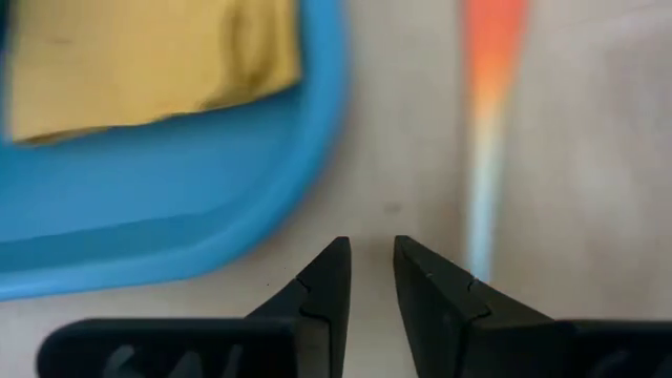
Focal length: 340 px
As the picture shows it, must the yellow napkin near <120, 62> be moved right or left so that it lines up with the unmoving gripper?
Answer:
Right.
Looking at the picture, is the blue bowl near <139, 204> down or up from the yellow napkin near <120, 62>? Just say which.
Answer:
Down.
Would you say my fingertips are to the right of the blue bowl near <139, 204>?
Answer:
Yes.
